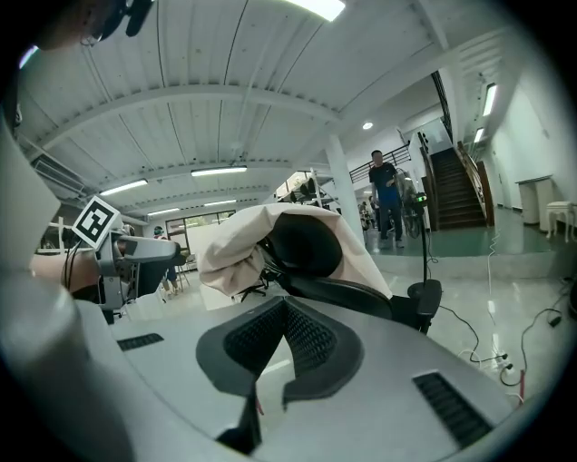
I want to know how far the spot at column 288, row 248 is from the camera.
Its depth is about 0.30 metres.
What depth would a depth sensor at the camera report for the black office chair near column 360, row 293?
0.18 metres or so.
